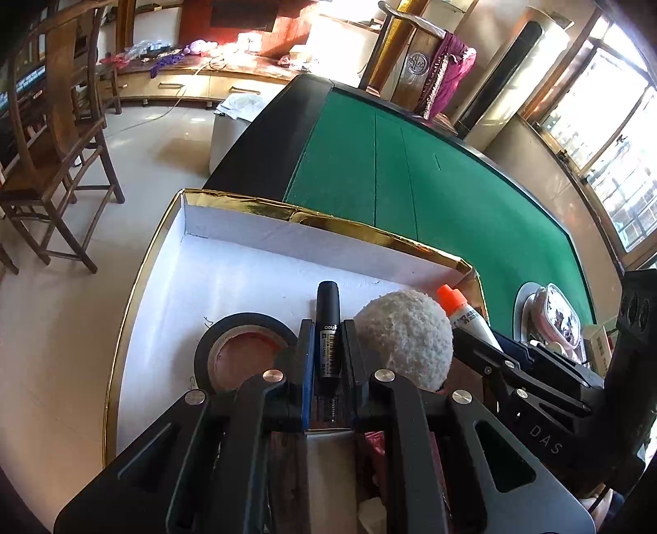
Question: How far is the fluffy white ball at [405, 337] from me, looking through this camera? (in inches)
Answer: 4.4 in

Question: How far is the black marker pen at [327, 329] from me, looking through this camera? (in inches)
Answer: 4.5 in

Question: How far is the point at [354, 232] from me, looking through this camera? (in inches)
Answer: 6.5 in

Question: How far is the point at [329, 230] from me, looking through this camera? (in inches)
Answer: 6.4 in

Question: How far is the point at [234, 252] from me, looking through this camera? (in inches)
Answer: 6.4 in

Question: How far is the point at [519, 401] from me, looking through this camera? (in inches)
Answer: 3.0 in

